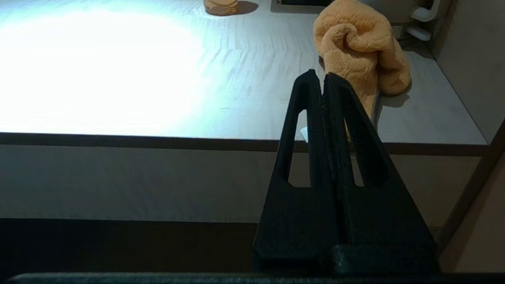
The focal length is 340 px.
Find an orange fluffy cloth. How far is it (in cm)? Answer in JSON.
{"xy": [357, 47], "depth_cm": 40.5}
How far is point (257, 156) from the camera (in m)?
0.396
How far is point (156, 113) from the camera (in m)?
0.409
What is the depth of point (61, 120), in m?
0.390
